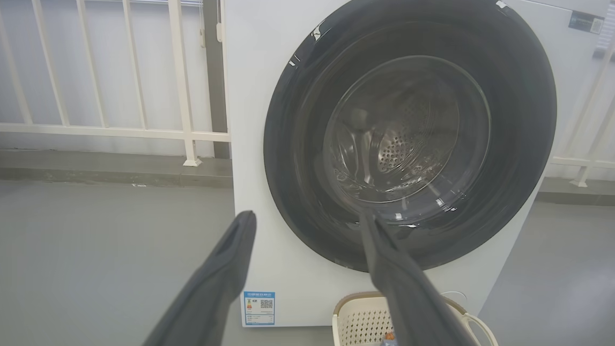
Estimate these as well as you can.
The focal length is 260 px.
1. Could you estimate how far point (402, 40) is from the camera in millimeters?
381
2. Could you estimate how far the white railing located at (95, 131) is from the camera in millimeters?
1312
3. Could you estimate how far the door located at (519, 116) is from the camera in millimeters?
421
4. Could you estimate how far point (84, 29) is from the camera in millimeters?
1133
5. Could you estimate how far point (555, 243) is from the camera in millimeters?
1044
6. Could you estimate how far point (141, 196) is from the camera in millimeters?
1227
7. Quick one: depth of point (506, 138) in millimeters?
443
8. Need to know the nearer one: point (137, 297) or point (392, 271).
point (392, 271)
